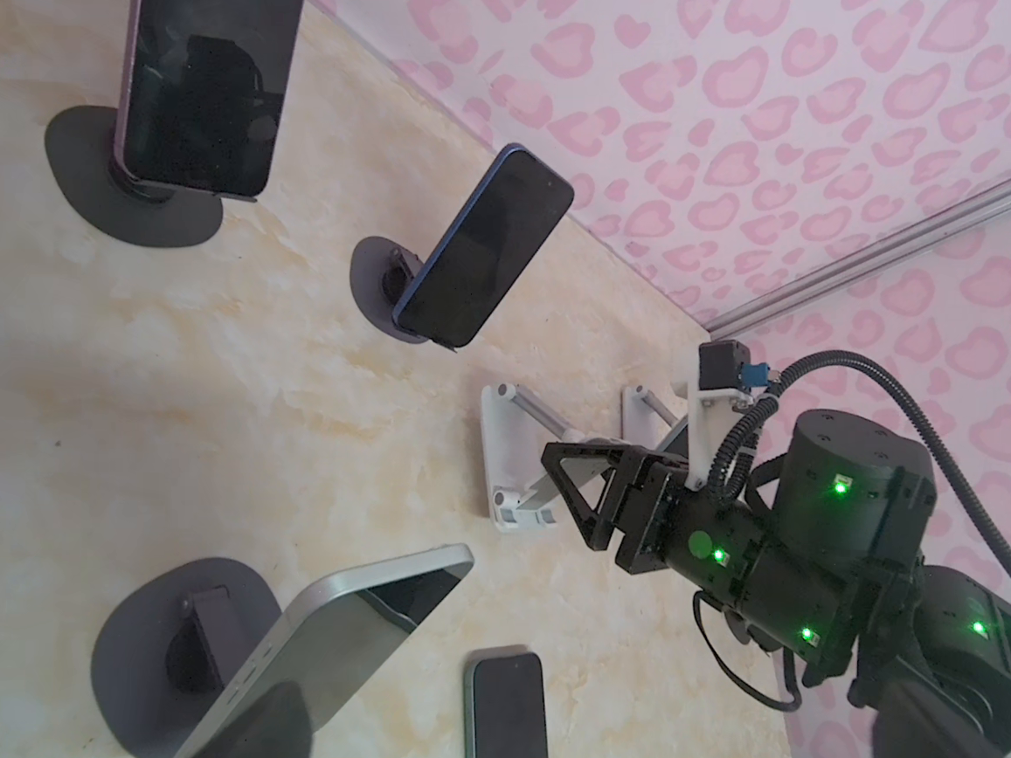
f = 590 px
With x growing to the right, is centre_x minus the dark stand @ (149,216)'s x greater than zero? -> yes
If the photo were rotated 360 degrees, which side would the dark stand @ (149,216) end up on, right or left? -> left
